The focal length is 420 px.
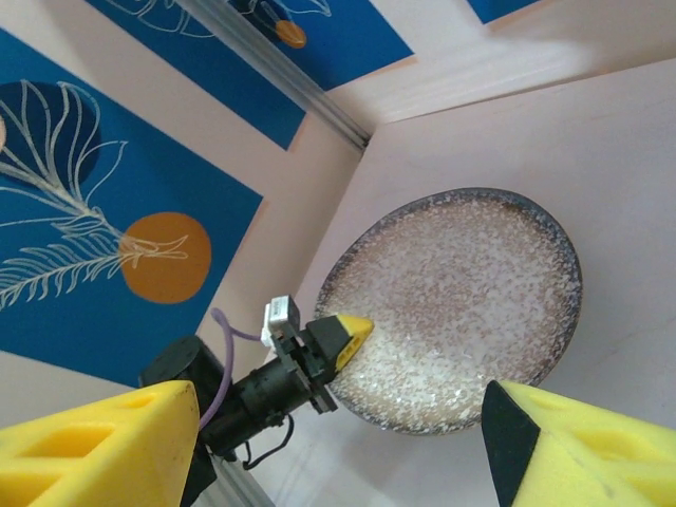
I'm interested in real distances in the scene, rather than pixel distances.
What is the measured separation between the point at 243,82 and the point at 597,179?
24.43 inches

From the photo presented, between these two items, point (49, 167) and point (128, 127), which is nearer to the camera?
point (49, 167)

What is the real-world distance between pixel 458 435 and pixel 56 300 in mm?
607

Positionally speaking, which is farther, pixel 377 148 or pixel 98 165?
pixel 377 148

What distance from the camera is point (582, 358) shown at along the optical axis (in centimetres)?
39.8

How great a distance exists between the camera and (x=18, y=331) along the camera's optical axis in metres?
0.608

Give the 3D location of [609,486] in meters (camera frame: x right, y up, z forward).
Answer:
(0.037, -0.031, 0.055)

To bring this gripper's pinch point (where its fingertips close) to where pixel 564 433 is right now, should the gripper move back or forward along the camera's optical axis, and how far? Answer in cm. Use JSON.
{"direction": "back", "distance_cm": 2.6}

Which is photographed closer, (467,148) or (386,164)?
(467,148)

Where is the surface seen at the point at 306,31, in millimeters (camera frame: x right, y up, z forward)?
(-50, 382, 709)

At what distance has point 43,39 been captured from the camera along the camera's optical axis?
23.89 inches

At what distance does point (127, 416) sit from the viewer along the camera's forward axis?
0.239 feet

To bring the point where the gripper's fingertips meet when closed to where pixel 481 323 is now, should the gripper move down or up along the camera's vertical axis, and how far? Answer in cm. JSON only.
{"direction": "down", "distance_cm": 3.2}

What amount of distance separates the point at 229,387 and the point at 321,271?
0.407 metres

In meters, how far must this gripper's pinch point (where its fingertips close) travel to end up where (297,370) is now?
0.312

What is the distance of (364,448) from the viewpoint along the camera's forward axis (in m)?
0.534

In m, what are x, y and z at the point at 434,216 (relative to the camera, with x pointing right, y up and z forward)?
(0.112, 0.043, 0.472)

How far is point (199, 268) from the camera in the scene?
30.00 inches

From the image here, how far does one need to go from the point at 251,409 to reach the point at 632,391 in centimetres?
34.5

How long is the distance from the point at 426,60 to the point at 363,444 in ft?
1.895

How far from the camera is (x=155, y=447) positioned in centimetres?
7.4

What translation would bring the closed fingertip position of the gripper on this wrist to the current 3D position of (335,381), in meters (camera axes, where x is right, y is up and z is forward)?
(-0.002, -0.098, 0.331)

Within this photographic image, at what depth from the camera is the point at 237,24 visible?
0.743 metres

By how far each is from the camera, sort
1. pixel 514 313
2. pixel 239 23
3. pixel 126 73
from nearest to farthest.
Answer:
pixel 514 313
pixel 126 73
pixel 239 23

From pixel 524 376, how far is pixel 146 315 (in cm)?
61.3

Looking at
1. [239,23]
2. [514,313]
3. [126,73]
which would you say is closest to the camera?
[514,313]

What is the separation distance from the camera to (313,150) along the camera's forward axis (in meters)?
0.889
